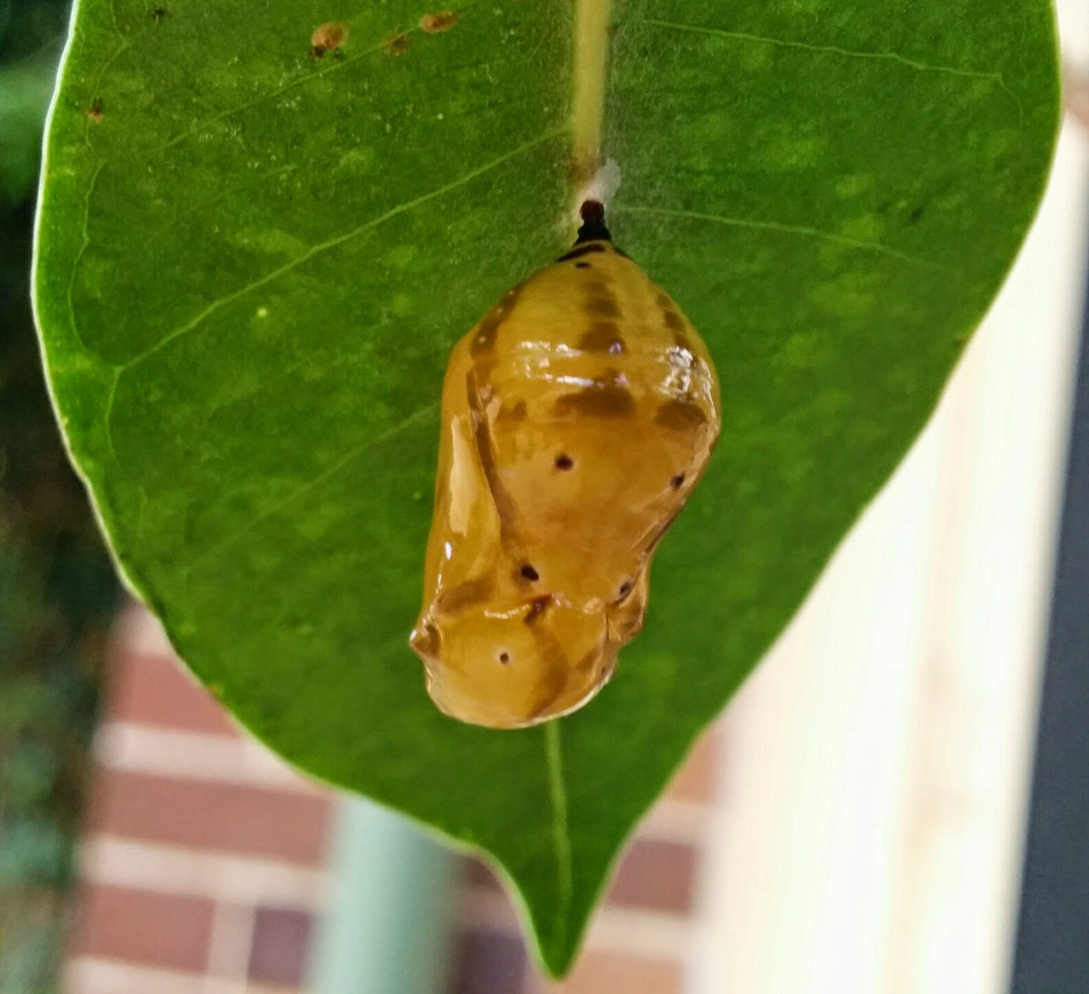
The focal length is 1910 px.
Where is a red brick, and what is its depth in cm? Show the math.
Position in the image: (210, 815)
Endpoints: (93, 800), (326, 828)
Size in pixels = sqrt((326 - 93)^2 + (828 - 800)^2) = 235 px
True size ≈ 19.0 cm
Depth = focal length * true size / size in pixels = 1910 * 19.0 / 235 = 154.4 cm
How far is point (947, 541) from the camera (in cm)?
123.1
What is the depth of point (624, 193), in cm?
58.4
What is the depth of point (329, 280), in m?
0.571
